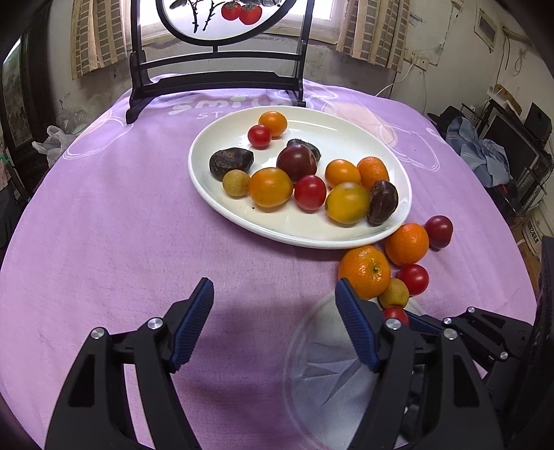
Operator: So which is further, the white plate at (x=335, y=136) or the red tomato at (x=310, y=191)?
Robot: Depth comparison of the white plate at (x=335, y=136) and the red tomato at (x=310, y=191): the farther is the white plate.
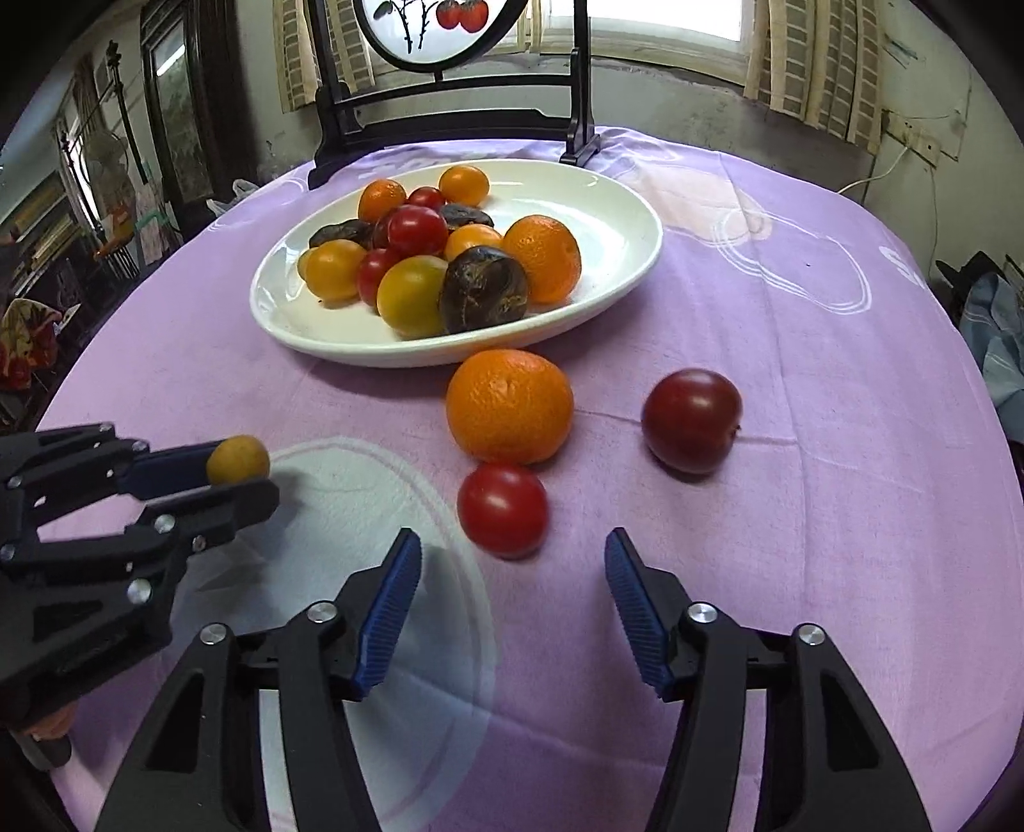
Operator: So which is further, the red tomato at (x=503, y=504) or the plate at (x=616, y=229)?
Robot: Depth comparison of the red tomato at (x=503, y=504) and the plate at (x=616, y=229): the farther is the plate.
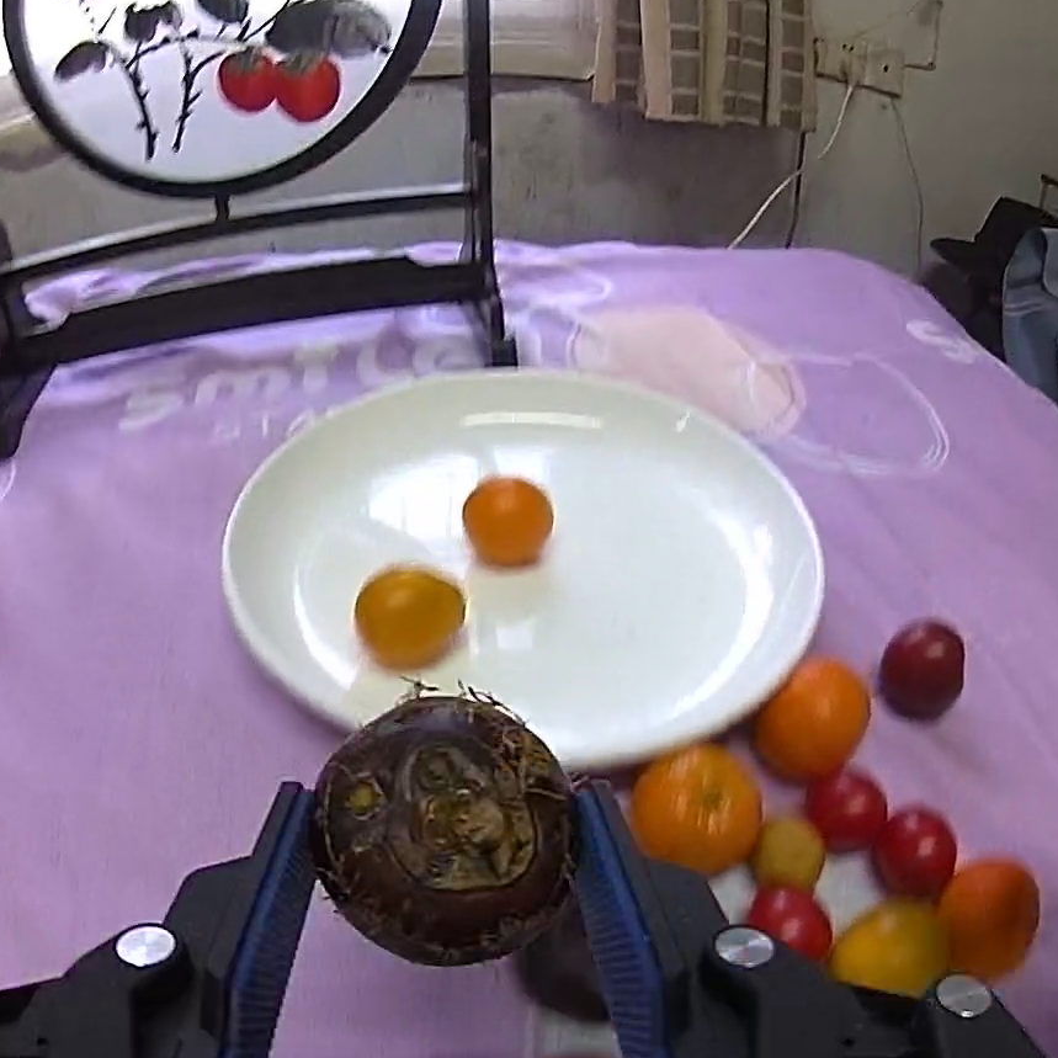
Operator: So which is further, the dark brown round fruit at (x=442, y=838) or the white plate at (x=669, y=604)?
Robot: Depth comparison of the dark brown round fruit at (x=442, y=838) and the white plate at (x=669, y=604): the farther is the white plate.
